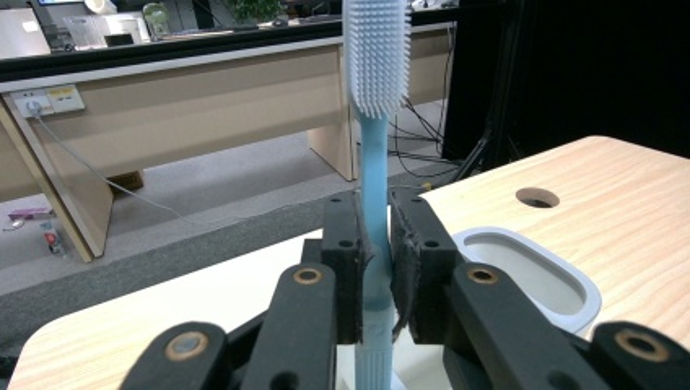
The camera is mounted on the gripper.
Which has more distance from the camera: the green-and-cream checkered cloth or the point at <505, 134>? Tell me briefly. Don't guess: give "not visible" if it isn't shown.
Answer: not visible
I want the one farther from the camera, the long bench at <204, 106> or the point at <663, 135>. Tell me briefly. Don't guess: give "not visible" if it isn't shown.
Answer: The long bench at <204, 106>, it's more distant.
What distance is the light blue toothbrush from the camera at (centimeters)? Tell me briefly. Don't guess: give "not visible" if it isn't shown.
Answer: 9 cm.
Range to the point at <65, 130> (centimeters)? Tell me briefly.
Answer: Roughly 118 cm.
